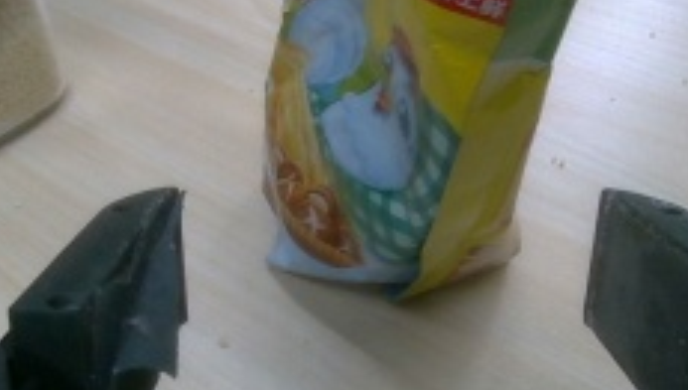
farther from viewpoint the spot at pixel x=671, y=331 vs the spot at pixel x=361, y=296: spot at pixel x=361, y=296
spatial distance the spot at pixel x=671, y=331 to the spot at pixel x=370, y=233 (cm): 8.8
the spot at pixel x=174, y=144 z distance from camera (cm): 24.4
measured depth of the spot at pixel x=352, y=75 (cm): 16.1
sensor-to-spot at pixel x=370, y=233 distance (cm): 16.4
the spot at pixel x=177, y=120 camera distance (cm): 25.5
